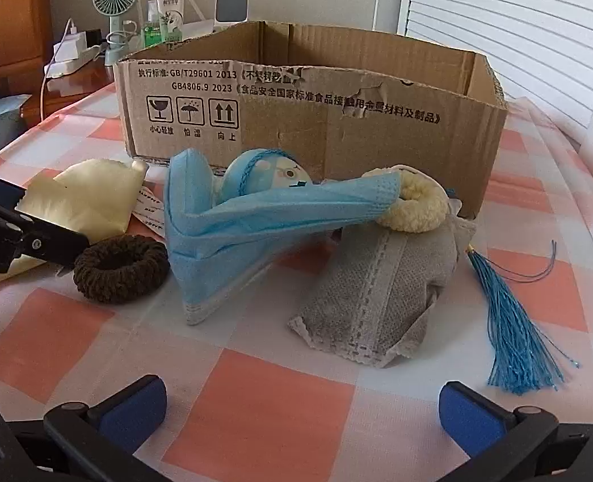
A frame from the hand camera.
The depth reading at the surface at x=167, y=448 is 13 centimetres.
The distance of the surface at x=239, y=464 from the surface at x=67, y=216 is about 16 centimetres.
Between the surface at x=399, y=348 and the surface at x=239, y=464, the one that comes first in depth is the surface at x=239, y=464.
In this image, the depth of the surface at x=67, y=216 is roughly 21 centimetres.
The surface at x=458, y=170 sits 22 centimetres from the camera.
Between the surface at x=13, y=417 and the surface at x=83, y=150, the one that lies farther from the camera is the surface at x=83, y=150.
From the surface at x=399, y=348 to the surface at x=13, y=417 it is 16 centimetres.
